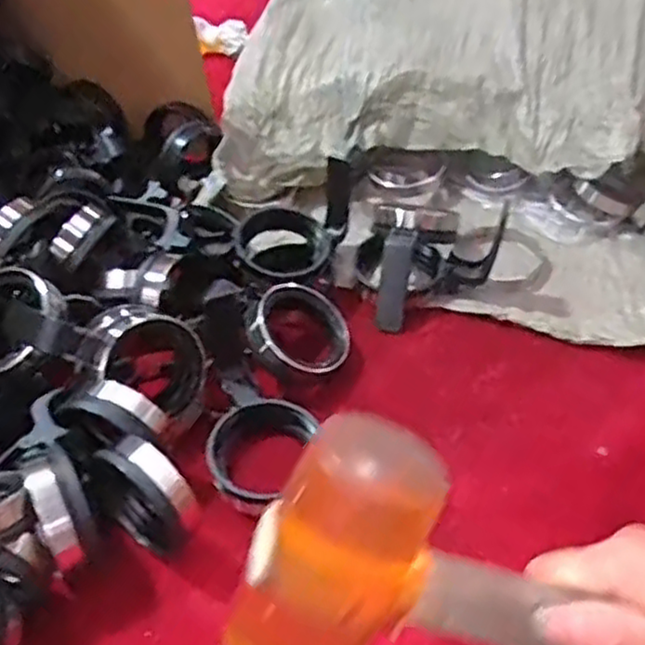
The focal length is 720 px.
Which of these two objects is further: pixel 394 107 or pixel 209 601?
pixel 394 107

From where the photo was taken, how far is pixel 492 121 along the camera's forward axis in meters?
0.653

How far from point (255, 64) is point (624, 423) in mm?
496

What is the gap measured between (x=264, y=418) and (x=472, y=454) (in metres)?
0.137

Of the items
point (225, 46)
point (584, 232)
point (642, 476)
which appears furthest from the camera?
point (225, 46)

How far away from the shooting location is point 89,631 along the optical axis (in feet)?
1.214

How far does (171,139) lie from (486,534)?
1.424 ft

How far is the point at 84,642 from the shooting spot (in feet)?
1.204

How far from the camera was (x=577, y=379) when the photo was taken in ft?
1.626

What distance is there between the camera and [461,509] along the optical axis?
0.454 meters

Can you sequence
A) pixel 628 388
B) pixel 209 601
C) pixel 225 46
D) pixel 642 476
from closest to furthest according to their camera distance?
pixel 209 601
pixel 642 476
pixel 628 388
pixel 225 46

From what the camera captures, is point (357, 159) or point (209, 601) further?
point (357, 159)

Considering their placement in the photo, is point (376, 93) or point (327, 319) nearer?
point (327, 319)

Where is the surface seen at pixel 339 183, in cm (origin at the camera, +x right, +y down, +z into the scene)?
(1.4, -11.4, 58.5)

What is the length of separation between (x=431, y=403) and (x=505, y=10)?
446 mm

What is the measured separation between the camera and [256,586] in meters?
0.264

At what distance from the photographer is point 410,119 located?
65.7 centimetres

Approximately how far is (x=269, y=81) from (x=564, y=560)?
1.778 feet

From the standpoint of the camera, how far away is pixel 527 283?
0.569 meters

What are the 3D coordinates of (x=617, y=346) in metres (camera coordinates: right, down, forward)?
(0.207, 0.016, 0.514)

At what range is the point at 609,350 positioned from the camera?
51.3 cm

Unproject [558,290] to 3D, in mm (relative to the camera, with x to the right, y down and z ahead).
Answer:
(183, -26, 567)

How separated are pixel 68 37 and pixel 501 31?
42.8 cm
